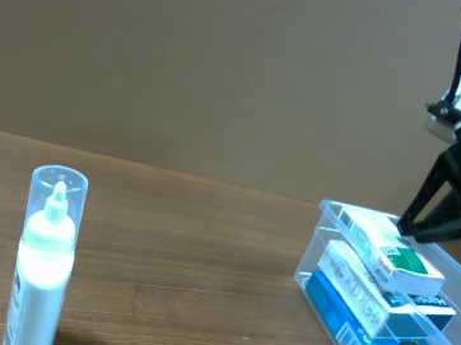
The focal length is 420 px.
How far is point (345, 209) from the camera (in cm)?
43.6
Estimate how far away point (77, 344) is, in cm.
30.5
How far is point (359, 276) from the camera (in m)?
0.388
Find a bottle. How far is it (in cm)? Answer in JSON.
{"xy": [45, 261], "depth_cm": 21.9}
